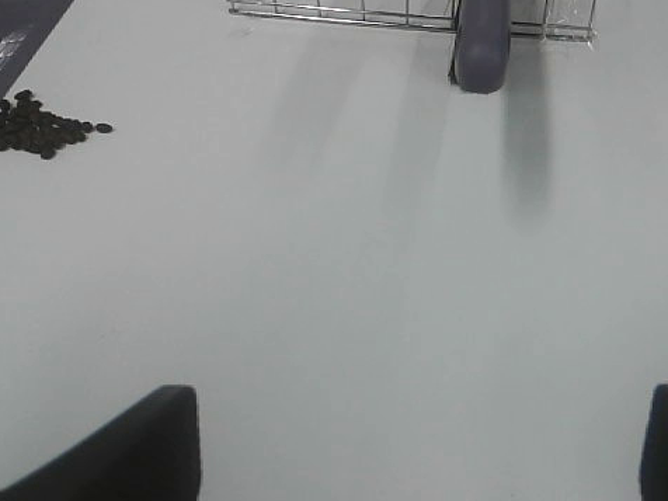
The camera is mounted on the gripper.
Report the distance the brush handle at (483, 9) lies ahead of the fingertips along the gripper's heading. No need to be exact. The brush handle at (483, 9) is 11 inches ahead.
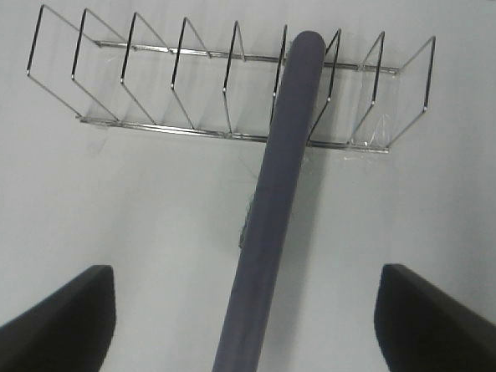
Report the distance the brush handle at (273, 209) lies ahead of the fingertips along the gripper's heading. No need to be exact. The brush handle at (273, 209) is 6 inches ahead.
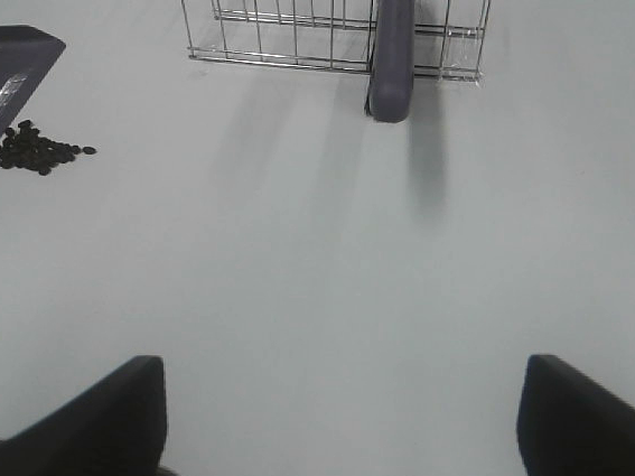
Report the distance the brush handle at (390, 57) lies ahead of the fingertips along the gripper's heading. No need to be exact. The brush handle at (390, 57) is 11 inches ahead.
